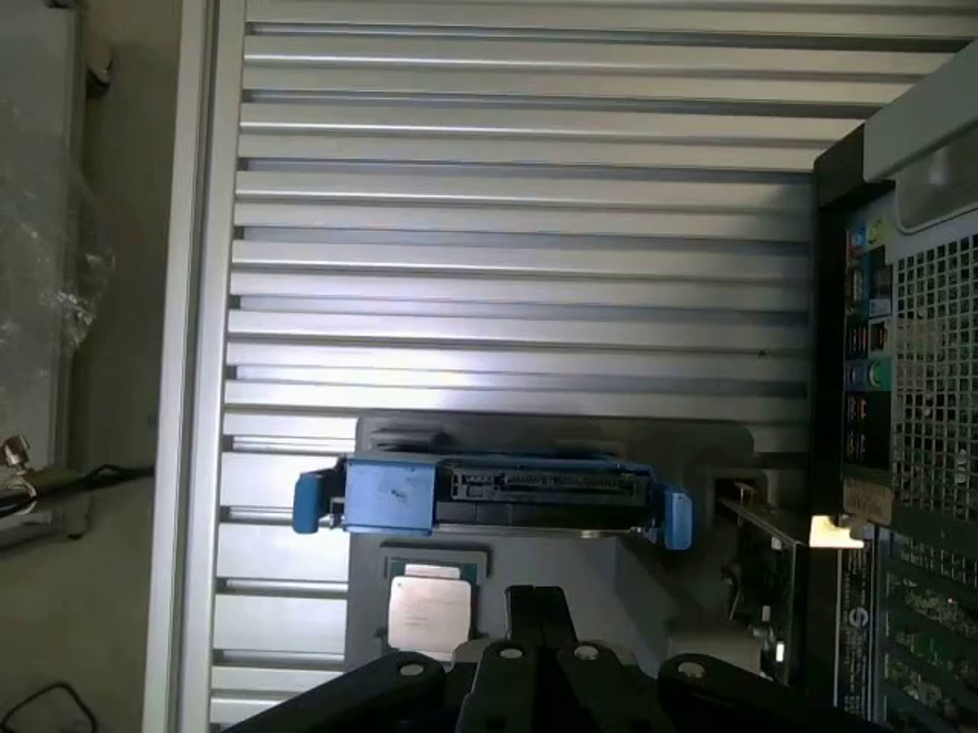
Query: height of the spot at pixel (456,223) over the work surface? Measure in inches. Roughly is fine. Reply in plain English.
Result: It's 0 in up.
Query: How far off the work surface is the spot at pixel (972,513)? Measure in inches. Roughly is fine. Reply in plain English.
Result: Its height is 4 in.
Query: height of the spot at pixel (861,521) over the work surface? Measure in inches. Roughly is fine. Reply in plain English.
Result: Its height is 1 in.
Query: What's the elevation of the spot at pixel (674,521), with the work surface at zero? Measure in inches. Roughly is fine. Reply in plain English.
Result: It's 6 in up.
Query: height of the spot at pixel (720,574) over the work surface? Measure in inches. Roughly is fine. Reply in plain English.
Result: It's 1 in up.
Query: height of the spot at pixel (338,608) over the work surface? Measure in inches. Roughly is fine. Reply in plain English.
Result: It's 0 in up.
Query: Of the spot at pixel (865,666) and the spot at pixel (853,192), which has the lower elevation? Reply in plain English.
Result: It's the spot at pixel (865,666).
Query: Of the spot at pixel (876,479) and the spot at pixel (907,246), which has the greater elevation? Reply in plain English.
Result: It's the spot at pixel (907,246).
